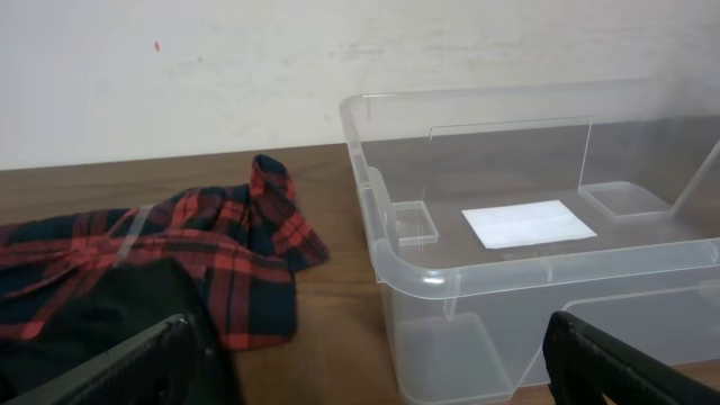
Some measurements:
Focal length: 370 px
Query: is the dark garment at x=126, y=304 left of the gripper? Answer yes or no.
Result: yes
Query: Toward the plaid cloth at x=233, y=231, does the dark garment at x=126, y=304 need to move up or down in the image?
Result: up
Query: Which sideways direction, as seen in the image, moves the gripper toward the plaid cloth at x=233, y=231?
Result: left
